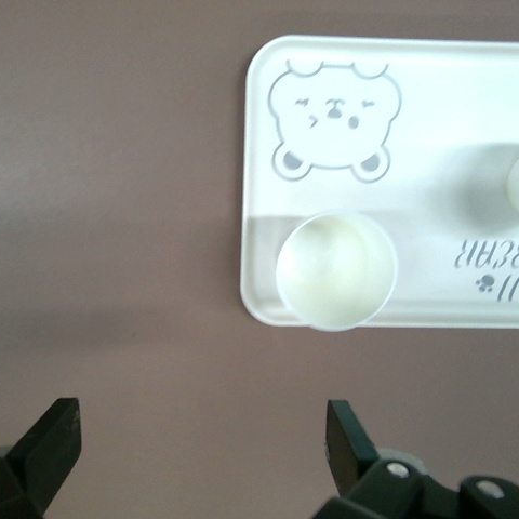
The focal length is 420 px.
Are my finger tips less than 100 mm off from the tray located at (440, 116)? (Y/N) N.
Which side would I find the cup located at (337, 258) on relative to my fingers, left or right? Right.
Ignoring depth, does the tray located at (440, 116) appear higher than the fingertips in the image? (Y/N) Y.
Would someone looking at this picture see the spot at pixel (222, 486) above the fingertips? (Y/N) N.
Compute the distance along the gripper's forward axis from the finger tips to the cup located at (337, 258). 7.4 in.
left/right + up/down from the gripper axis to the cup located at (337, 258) 3.9 in to the right and 2.0 in up.
